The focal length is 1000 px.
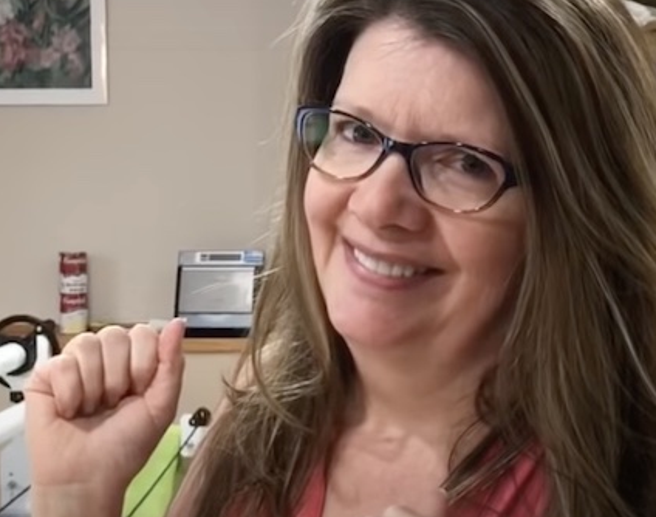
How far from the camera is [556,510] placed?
434 millimetres

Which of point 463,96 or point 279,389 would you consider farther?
point 279,389

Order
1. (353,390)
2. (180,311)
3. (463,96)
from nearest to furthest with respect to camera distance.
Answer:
(463,96)
(353,390)
(180,311)

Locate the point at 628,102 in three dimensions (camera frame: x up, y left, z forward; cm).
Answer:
(7, -13, 43)

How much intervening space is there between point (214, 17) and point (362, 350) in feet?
4.54

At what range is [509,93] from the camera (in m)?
0.40

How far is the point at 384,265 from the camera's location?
41 centimetres

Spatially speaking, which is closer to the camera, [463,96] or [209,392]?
[463,96]

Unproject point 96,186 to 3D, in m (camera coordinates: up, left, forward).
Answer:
(0.13, 0.41, 1.79)

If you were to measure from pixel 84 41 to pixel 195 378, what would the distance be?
89 cm

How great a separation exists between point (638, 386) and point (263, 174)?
134 centimetres

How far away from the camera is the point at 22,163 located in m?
1.78

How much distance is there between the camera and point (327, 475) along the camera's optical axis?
0.49m

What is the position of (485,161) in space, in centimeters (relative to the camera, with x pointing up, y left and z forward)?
(4, -6, 41)

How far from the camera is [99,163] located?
1786 millimetres

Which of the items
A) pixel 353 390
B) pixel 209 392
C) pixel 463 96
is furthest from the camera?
pixel 209 392

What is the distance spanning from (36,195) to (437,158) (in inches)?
59.0

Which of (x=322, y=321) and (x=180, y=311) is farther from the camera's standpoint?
(x=180, y=311)

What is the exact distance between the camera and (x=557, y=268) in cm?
43

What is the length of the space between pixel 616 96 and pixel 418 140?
0.30 feet

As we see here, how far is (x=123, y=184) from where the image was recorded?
5.86 feet

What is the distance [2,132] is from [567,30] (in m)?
1.53

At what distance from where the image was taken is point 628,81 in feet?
1.40
